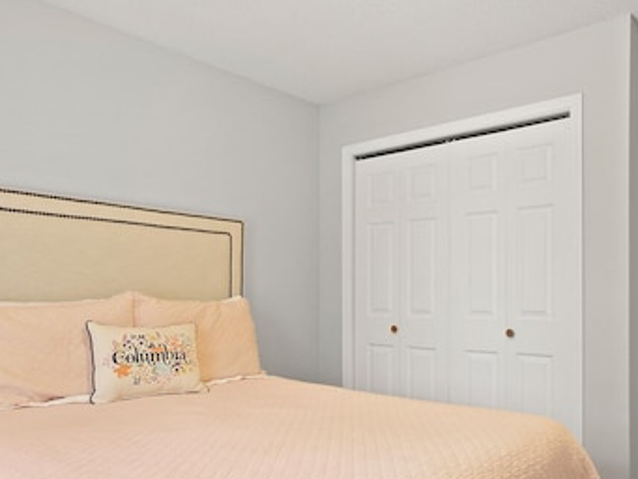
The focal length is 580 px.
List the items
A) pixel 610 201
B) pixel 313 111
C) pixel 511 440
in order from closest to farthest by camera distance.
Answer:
pixel 511 440
pixel 610 201
pixel 313 111

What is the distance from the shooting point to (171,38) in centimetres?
317

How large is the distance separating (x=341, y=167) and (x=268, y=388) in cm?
171

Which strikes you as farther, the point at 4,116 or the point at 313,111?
the point at 313,111

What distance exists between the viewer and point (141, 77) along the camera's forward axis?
125 inches

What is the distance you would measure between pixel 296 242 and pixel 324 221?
253 millimetres

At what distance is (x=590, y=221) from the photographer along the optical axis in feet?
8.53

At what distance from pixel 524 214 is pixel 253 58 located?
1690mm

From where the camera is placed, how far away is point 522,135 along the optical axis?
115 inches

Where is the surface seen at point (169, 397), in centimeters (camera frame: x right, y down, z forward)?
(-59, 65, 243)

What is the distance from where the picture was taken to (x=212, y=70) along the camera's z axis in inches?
137

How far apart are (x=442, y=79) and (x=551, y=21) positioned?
75 cm

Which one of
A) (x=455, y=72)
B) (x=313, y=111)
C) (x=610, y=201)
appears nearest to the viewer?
(x=610, y=201)

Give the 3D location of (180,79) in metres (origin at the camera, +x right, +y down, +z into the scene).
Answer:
(-0.71, -0.84, 3.34)

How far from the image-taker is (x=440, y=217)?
3283 mm

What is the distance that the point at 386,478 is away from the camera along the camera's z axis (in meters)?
1.26

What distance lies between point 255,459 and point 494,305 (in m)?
1.89

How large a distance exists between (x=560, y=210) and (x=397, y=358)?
1.33m

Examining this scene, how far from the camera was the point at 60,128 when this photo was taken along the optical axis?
9.49ft

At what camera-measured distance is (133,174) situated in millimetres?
3108

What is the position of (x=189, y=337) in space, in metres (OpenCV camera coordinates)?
(-0.56, 0.45, 2.68)

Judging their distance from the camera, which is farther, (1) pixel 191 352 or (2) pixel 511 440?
(1) pixel 191 352

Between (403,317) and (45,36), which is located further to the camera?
(403,317)
